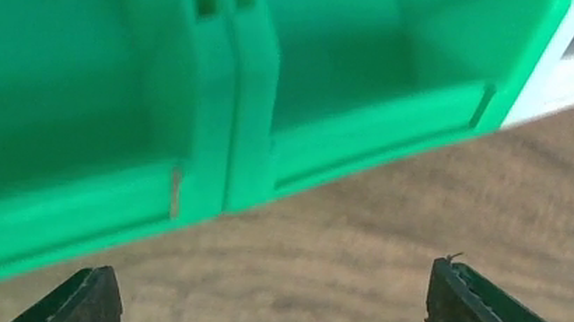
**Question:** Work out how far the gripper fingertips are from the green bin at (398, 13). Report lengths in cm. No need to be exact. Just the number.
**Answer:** 18

